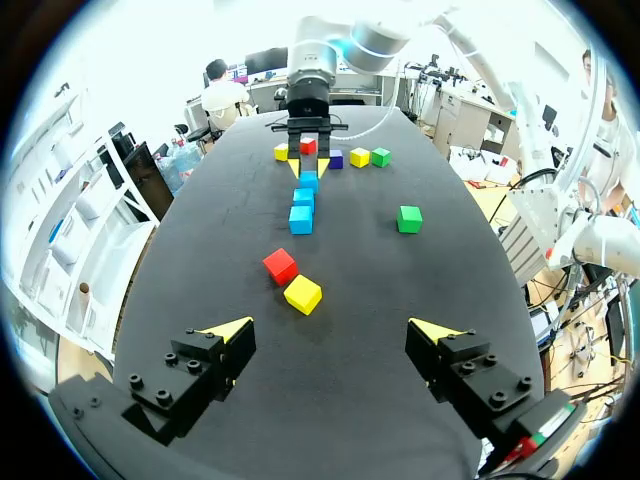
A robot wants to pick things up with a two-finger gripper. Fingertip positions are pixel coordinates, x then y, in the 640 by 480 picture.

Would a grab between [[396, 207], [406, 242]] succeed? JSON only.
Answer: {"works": true}

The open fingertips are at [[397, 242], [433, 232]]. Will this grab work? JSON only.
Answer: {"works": false, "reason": "slips"}

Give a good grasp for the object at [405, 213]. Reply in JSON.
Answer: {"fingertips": [[390, 223], [423, 224]]}

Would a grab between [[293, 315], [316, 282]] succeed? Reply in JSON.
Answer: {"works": true}

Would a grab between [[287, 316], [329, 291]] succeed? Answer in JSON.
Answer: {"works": true}

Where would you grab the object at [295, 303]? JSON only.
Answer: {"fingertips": [[270, 304], [339, 294]]}

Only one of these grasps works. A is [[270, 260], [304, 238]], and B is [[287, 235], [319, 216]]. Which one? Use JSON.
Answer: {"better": "B", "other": "misses"}

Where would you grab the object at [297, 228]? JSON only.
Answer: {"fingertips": [[285, 225], [318, 223]]}

